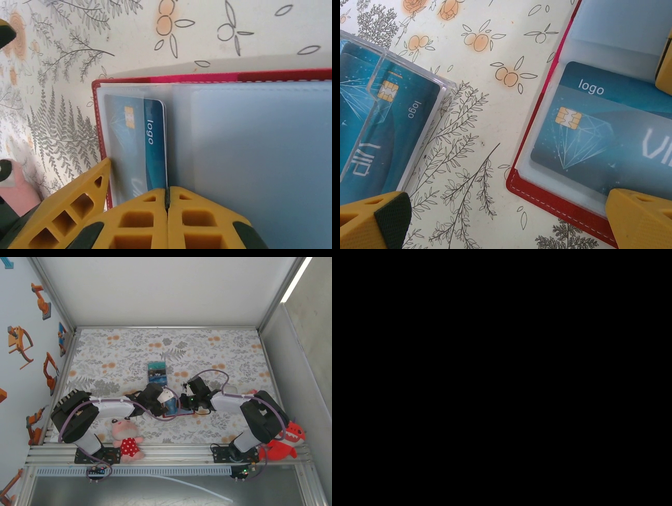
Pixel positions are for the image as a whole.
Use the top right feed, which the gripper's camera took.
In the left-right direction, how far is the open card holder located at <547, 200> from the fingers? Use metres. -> 0.021 metres right or so.
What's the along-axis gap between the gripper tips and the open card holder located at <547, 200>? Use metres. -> Approximately 0.010 metres.
